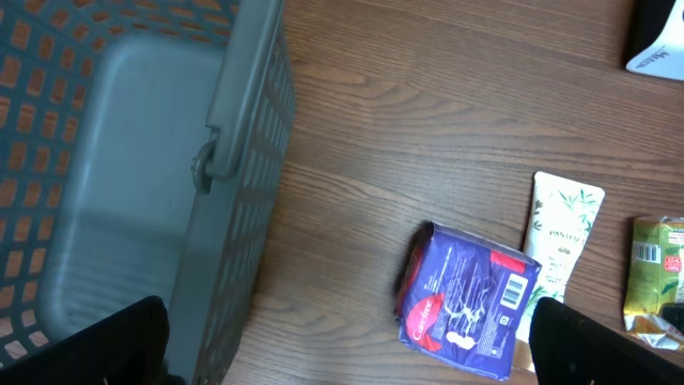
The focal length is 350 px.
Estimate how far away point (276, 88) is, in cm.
25.7
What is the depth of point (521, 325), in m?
0.090
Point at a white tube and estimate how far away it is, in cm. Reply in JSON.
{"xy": [566, 202], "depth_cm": 38.4}
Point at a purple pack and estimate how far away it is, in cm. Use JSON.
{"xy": [471, 277], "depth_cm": 34.7}
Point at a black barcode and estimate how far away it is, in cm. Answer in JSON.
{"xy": [644, 250], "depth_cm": 37.3}
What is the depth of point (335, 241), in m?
0.413
